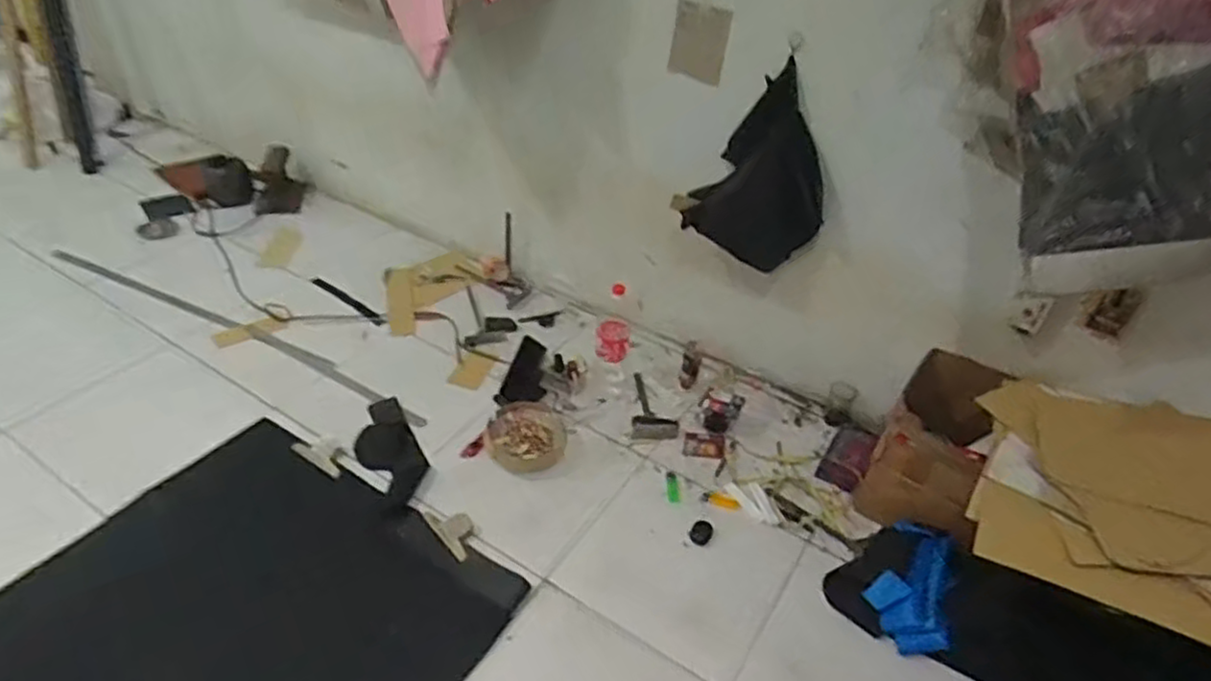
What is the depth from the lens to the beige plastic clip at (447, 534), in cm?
149.0
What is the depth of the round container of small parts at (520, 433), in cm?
168.3
